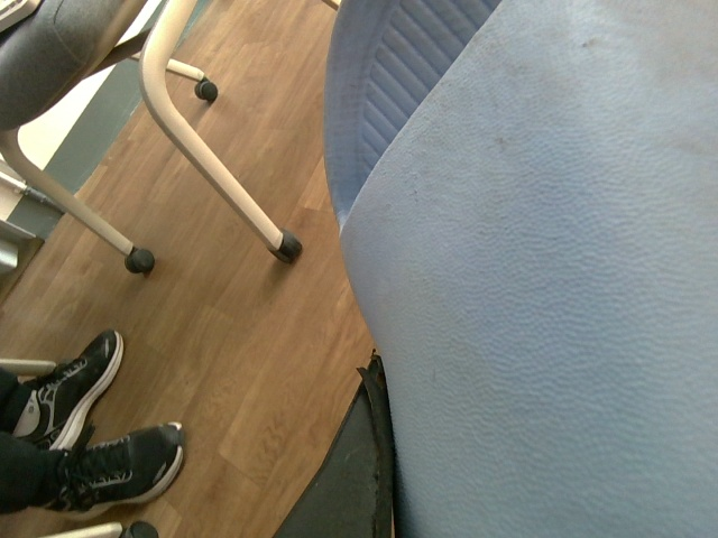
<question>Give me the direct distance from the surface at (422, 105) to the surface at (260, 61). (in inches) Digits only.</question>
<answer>49.0</answer>
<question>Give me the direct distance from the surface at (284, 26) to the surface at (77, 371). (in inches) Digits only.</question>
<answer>38.5</answer>
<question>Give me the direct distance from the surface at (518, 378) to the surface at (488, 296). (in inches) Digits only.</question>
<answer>0.5</answer>
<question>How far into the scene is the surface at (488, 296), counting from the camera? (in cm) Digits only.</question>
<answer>6.3</answer>
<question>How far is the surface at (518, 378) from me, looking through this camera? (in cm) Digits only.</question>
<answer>6.1</answer>
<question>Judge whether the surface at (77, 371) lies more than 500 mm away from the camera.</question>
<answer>yep</answer>
